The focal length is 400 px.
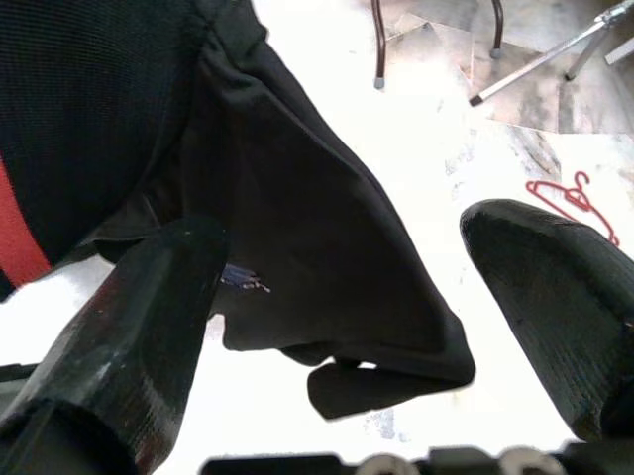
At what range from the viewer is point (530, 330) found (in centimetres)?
7.8

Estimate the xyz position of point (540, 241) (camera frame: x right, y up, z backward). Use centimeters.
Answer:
(4.2, -0.2, -7.6)

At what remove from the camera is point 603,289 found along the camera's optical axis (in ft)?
0.20

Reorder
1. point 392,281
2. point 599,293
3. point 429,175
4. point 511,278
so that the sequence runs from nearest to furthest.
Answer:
1. point 599,293
2. point 511,278
3. point 392,281
4. point 429,175

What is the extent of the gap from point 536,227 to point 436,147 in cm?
106.3

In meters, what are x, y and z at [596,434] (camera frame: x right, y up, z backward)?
(0.042, -0.031, -0.062)

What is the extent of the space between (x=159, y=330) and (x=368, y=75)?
3.650 ft

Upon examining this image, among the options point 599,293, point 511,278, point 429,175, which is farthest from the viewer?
point 429,175

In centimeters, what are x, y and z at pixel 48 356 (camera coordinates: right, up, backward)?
(-4.3, -2.0, -6.2)

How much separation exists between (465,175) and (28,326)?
3.435 feet

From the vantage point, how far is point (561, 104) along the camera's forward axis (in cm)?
127.8

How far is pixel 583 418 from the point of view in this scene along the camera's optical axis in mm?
65

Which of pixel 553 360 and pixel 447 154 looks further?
pixel 447 154

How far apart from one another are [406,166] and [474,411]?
0.61m

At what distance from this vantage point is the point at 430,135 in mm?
1087

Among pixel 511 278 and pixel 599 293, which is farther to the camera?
pixel 511 278

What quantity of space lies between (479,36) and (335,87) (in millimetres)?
552

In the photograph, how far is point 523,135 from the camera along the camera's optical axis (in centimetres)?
119.1

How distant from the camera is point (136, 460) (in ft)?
0.21

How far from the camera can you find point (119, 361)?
2.29 inches

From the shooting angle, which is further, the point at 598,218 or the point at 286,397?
the point at 598,218

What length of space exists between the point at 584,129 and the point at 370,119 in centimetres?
75.5

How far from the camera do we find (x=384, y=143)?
103.7 cm
